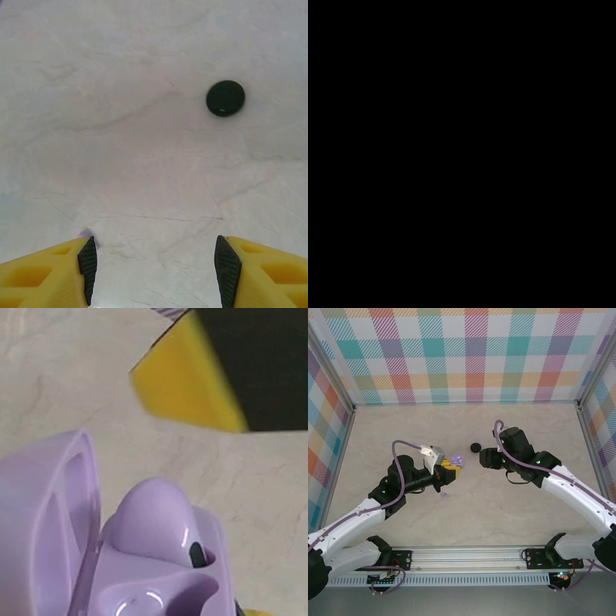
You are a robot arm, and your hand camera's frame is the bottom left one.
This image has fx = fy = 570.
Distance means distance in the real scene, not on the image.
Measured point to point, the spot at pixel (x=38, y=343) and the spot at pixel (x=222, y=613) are 560 mm apart.
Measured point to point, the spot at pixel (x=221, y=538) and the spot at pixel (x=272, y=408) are 67 mm apart.
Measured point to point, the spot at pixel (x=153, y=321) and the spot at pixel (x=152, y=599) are 664 mm apart.
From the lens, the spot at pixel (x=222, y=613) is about 75 mm away.
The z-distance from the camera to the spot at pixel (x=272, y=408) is 150 mm.
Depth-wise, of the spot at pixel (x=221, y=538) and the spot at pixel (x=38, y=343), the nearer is the spot at pixel (x=221, y=538).
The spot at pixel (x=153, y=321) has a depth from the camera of 713 mm.
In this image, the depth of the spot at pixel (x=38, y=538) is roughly 66 mm.
